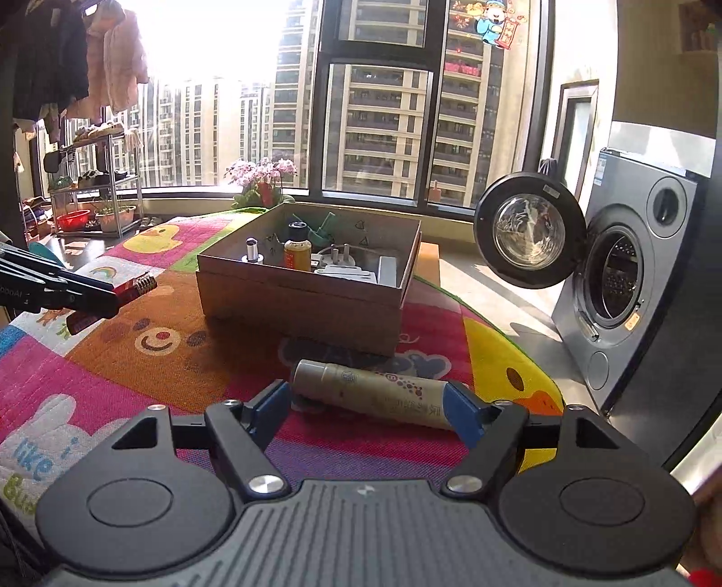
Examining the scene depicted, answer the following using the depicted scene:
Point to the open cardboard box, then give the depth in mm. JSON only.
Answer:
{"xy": [298, 316], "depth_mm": 296}

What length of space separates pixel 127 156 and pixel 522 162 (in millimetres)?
2888

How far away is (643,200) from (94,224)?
3.424 m

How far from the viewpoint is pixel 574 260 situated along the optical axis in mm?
1202

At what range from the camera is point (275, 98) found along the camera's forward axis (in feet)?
6.132

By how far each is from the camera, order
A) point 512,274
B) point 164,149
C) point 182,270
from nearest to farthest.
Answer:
1. point 182,270
2. point 512,274
3. point 164,149

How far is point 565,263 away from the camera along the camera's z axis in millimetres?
1234

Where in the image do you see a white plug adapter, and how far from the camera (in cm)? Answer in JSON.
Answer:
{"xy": [346, 259], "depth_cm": 41.4}

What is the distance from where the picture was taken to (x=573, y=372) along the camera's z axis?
3.747 ft

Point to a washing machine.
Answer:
[632, 294]

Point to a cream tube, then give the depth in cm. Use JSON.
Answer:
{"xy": [375, 393], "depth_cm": 22.9}

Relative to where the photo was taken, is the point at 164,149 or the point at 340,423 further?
the point at 164,149

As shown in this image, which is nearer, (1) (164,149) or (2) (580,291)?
(2) (580,291)

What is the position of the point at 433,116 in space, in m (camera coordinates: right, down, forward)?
(0.410, -1.142, 1.775)

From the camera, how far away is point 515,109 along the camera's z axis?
1746mm

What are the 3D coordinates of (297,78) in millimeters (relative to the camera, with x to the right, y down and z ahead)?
(-444, -1472, 1789)

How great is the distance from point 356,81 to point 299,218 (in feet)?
5.926

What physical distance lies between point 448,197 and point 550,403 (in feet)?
6.589

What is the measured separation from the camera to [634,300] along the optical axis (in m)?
0.822

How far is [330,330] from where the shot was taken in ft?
0.972

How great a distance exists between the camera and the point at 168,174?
7.209ft
